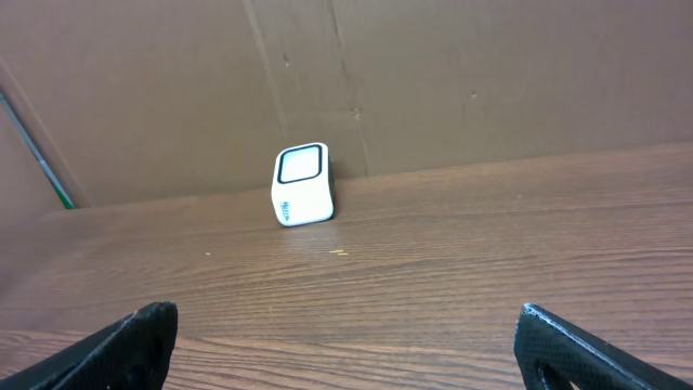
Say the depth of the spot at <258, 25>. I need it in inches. 23.1
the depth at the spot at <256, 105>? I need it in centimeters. 65.9
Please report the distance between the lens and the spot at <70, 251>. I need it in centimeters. 66.3
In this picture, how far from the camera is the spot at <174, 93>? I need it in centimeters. 69.8
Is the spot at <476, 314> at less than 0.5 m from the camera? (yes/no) yes
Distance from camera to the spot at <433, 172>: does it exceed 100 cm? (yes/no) no
